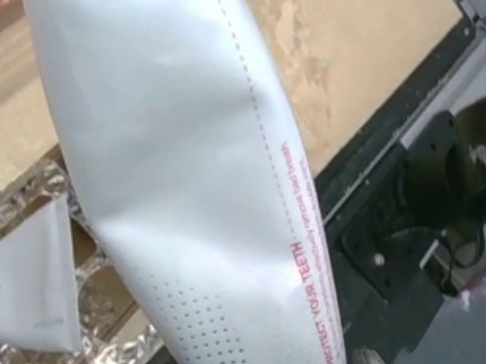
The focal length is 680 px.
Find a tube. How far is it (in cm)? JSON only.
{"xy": [190, 175], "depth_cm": 10.1}
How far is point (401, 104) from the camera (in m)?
0.624
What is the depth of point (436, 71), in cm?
66.4
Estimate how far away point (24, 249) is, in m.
0.230
